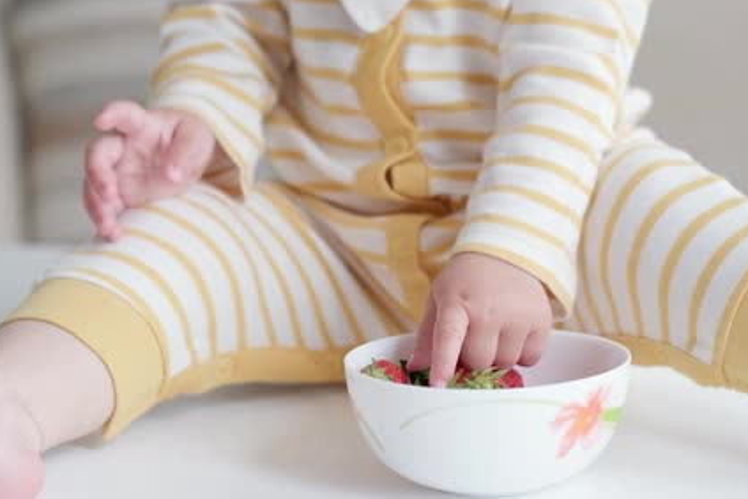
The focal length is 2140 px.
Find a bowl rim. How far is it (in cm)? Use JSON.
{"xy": [492, 393], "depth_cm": 83.4}
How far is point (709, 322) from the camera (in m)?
0.937
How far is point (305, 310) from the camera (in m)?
1.057
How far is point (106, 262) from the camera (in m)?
0.987
